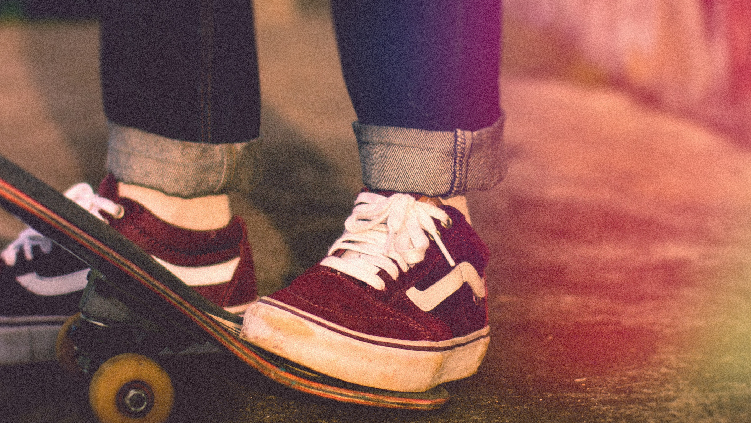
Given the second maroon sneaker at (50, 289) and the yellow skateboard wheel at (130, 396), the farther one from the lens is the second maroon sneaker.
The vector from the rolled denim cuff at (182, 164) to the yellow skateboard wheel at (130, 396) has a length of 18.3 cm.
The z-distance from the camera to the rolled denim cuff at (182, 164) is 90.6 cm.
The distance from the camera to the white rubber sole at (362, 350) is 82.6 cm.
